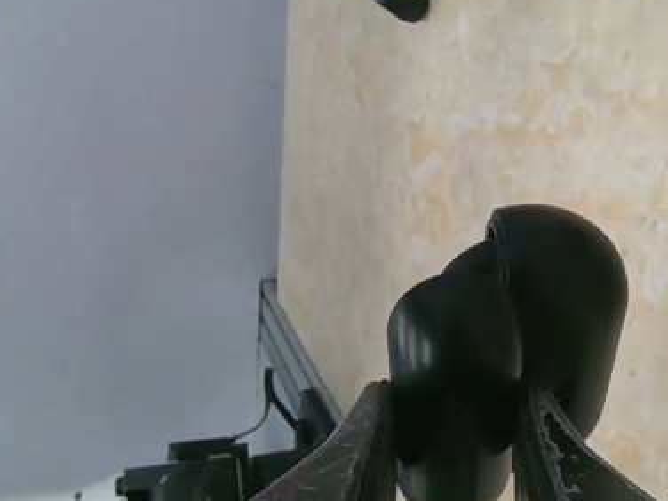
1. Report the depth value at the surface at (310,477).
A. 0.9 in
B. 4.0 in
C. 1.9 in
B
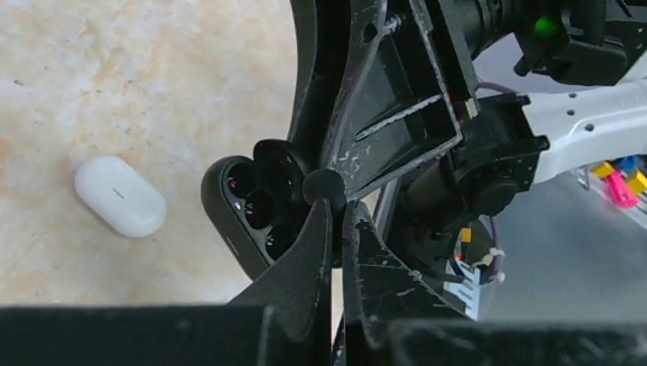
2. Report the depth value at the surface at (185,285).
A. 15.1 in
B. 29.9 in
A
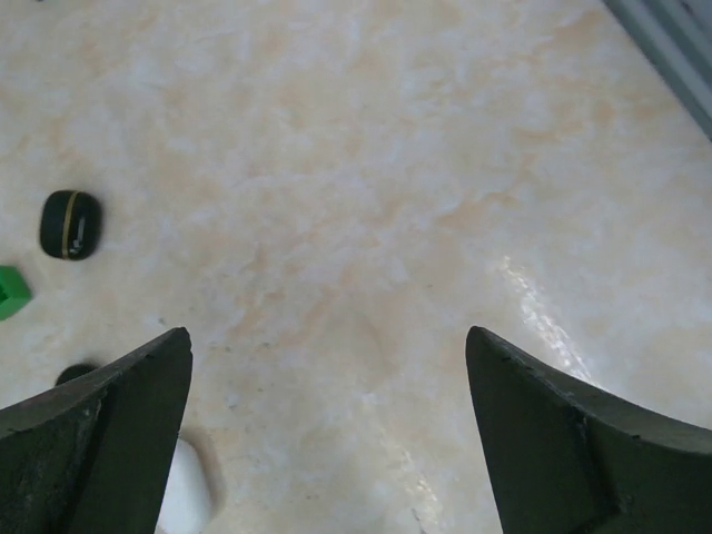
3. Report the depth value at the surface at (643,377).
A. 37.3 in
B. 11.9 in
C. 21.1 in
B
